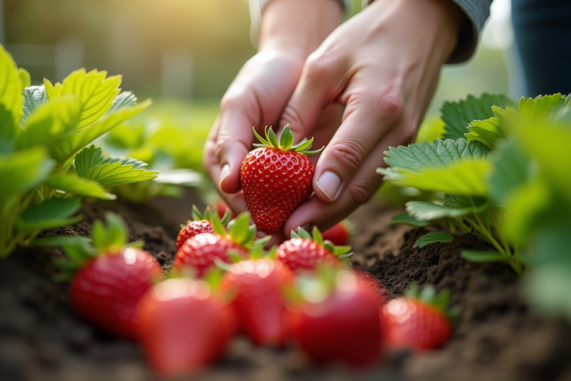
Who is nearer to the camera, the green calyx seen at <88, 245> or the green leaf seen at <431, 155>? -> The green calyx.
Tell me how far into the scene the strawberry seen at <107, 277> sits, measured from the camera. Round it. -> 13 inches.
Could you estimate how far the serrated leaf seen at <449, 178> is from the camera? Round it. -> 13 inches.
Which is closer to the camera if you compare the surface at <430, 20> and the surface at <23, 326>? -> The surface at <23, 326>.
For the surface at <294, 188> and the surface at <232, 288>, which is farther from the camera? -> The surface at <294, 188>.
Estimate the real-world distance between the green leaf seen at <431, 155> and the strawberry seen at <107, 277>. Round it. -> 7 inches.
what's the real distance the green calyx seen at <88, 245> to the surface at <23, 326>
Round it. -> 2 inches.
